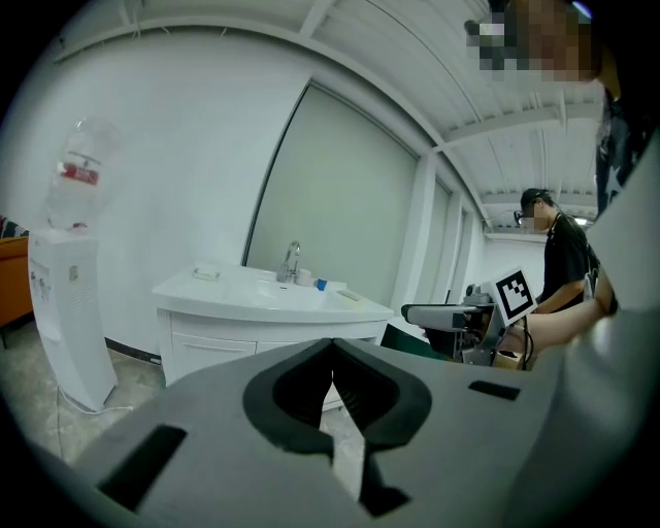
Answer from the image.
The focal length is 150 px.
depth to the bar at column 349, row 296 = 1.00 meters
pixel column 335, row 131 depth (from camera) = 1.12 meters
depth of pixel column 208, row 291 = 0.45 meters
